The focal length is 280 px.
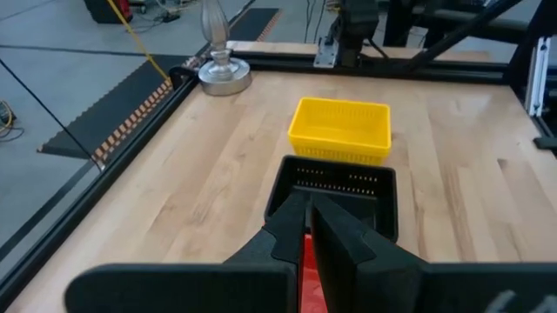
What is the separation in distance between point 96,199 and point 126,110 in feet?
6.42

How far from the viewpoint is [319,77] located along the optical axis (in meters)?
0.70

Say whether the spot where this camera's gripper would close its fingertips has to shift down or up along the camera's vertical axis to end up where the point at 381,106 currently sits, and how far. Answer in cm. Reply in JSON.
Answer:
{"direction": "up", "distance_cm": 10.7}

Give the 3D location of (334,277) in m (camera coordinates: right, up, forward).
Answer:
(0.014, -0.032, 0.075)

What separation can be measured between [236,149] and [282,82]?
0.845 feet

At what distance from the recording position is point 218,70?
0.66 meters

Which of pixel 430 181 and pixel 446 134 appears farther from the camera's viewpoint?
pixel 446 134

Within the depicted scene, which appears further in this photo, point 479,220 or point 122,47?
point 122,47

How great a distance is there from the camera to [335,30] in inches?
25.71

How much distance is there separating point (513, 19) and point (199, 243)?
90.9 centimetres

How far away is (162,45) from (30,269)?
3.20 metres

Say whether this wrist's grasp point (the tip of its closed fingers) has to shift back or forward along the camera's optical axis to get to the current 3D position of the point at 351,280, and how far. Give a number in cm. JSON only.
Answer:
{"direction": "back", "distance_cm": 4.7}

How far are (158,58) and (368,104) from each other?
9.438ft

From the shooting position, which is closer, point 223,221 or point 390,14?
point 223,221

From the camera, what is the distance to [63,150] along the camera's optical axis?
189.9 cm

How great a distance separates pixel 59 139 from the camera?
199.1cm

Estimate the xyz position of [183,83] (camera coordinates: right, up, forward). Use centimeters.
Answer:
(-23.5, 18.4, 67.7)

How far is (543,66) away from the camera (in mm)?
539

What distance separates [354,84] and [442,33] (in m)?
0.39

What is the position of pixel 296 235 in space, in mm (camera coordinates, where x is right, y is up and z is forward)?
(4, -19, 71)

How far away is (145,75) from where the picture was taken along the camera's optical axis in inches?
100.69

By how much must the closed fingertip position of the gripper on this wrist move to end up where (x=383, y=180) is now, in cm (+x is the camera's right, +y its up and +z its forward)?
(13.1, -1.0, 27.9)

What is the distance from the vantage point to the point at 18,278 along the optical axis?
13.77 inches

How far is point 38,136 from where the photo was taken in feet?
6.73

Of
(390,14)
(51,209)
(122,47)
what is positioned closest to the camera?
(390,14)

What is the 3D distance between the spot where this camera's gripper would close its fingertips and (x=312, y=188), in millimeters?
327

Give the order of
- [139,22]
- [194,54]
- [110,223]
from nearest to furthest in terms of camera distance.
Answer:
1. [110,223]
2. [194,54]
3. [139,22]
